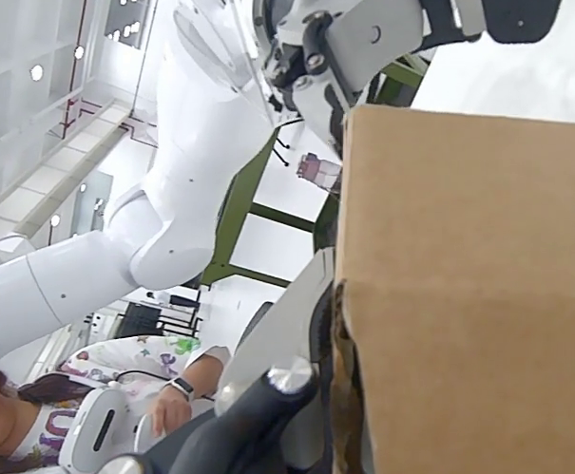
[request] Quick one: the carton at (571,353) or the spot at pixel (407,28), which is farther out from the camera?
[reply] the spot at pixel (407,28)
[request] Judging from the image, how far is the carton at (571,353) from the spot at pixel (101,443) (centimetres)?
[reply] 98.3 cm
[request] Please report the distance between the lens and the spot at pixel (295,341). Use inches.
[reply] 3.8 in
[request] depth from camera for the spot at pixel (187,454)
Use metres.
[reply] 0.074 m
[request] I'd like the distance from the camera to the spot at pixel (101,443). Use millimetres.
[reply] 886 mm
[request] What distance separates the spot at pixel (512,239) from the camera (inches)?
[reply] 3.2 in
